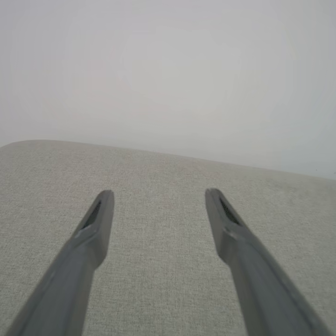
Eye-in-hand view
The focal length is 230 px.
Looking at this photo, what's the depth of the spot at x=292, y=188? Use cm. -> 39
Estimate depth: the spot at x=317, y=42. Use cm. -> 55
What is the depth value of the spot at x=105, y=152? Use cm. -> 45
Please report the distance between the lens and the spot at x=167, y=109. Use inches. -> 24
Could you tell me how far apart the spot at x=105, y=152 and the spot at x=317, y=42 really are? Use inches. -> 23
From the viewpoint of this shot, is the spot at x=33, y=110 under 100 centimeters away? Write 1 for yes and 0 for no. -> 1
